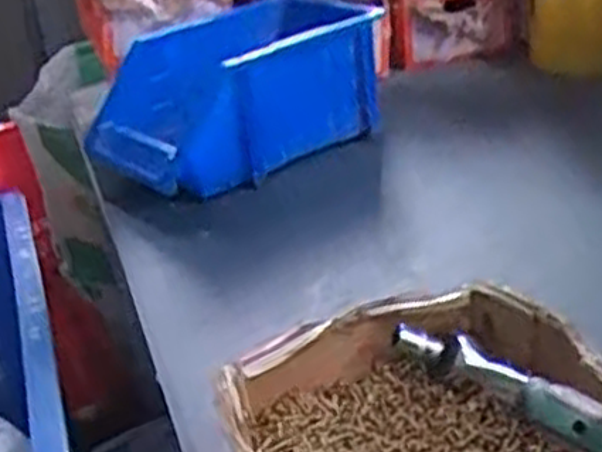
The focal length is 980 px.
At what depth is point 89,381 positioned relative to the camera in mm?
1256

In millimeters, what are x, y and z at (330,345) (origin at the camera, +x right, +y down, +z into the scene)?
(15, 59, 485)

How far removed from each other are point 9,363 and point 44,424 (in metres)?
0.252

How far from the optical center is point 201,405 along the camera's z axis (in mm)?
563

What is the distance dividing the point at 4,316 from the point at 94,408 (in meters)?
0.207

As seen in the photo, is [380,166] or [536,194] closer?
[536,194]

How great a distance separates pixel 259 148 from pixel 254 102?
42 mm

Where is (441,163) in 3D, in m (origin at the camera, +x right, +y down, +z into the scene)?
(0.123, -0.055, 0.859)

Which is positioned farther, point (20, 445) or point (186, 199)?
point (20, 445)

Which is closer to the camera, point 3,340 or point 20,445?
point 20,445

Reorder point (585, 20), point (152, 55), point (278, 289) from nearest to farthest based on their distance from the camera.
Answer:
1. point (278, 289)
2. point (152, 55)
3. point (585, 20)

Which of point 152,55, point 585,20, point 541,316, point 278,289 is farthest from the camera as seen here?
point 585,20

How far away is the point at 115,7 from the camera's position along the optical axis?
3.122ft

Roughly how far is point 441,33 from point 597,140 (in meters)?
0.359

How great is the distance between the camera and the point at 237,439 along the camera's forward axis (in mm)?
406

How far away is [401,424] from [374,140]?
0.483 metres

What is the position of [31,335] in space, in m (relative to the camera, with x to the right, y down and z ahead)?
(-0.232, 0.094, 0.839)

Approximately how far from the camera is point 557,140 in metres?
0.802

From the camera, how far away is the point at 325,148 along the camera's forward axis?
2.987 ft

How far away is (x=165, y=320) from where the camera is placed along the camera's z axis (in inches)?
25.05

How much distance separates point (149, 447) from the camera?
112.3cm

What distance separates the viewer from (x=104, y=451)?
113.0cm

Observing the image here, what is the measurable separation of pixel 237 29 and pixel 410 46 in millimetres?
240
